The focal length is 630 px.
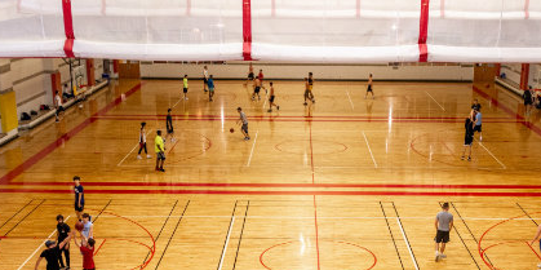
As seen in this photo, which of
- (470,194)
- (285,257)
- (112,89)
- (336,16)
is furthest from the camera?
(112,89)

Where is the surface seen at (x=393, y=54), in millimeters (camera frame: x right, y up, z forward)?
(1807, 1171, 9210)

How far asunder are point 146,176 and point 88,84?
16921mm

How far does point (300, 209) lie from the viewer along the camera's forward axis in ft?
61.7

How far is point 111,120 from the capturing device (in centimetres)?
3078

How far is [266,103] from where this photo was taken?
34.8 metres

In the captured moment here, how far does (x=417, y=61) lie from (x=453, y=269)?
23.3ft

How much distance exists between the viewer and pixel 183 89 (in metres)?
37.5

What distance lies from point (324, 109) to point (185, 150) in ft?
34.2

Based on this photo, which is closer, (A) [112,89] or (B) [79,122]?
(B) [79,122]

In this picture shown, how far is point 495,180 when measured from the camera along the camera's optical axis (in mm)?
21294

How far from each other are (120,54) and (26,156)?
55.6 feet

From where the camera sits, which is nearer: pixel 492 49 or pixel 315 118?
pixel 492 49

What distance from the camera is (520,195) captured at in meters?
19.7

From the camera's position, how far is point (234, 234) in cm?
1700

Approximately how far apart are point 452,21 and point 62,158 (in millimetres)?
18835

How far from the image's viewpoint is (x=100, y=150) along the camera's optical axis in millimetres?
25491

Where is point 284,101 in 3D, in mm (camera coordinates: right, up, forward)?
(829, 1866, 35557)

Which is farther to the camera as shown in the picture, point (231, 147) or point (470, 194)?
point (231, 147)

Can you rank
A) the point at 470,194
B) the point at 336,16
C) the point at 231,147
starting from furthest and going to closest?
1. the point at 231,147
2. the point at 470,194
3. the point at 336,16

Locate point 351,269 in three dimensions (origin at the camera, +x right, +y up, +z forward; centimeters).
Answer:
(195, -322, 1480)

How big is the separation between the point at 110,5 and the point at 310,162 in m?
15.1

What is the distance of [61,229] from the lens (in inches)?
586
